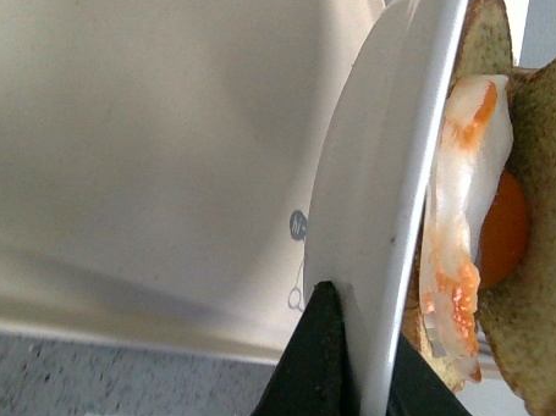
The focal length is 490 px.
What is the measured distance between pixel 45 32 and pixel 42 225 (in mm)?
50

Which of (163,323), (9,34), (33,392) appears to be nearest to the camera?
(9,34)

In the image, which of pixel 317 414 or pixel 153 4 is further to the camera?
pixel 153 4

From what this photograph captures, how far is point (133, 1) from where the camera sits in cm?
15.3

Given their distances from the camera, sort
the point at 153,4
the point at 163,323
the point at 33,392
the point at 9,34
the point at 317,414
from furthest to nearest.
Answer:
the point at 163,323
the point at 153,4
the point at 33,392
the point at 9,34
the point at 317,414

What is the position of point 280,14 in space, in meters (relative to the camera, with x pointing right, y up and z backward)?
(0.001, 0.095, -0.239)

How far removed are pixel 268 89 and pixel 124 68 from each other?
9.7 cm

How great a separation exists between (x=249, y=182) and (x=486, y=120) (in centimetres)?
13.3

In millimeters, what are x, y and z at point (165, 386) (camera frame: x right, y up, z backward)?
(-45, -72, -197)

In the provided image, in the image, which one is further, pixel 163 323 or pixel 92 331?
pixel 163 323

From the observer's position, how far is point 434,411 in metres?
0.065

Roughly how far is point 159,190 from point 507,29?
0.397ft

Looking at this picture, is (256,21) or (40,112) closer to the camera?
(40,112)

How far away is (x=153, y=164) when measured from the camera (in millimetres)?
170

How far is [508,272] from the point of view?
136 millimetres

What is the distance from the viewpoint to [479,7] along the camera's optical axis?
0.127 metres

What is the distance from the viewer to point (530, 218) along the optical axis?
5.07 inches

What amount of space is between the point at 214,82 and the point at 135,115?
0.048 meters

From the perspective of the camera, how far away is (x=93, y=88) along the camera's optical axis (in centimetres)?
14.2

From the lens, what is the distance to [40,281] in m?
0.133

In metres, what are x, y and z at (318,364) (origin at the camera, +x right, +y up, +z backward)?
(0.006, -0.024, -0.073)

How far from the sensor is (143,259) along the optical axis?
17.1 centimetres

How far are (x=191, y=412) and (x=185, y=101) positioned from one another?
13.7 cm
